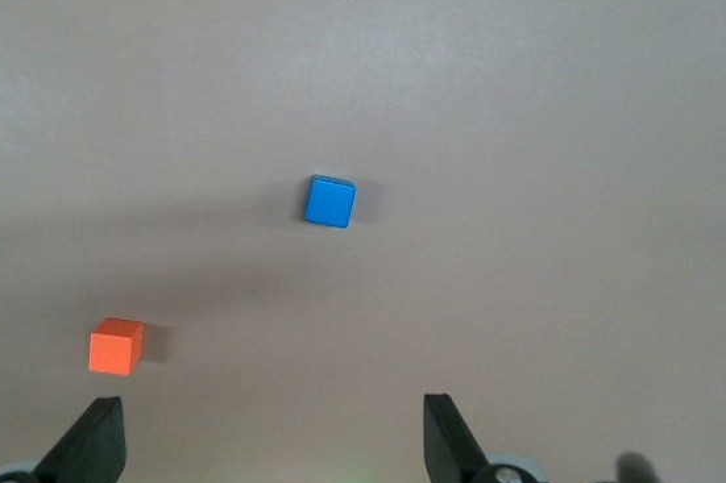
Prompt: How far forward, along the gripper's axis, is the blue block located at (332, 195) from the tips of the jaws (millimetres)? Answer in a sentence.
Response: The remaining forward travel before the fingers are even with the blue block located at (332, 195) is 421mm.

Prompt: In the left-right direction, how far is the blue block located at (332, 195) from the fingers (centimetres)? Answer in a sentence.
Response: Seen from the wrist camera, the blue block located at (332, 195) is offset from the fingertips by 4.3cm to the right.

